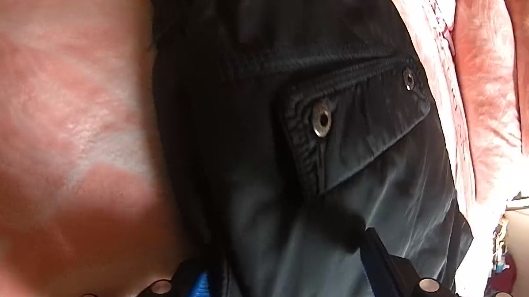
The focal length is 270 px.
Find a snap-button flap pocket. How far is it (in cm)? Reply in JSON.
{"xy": [341, 118], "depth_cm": 10.7}
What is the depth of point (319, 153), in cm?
9.9
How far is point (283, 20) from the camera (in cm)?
9.3
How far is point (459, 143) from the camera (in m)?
0.491
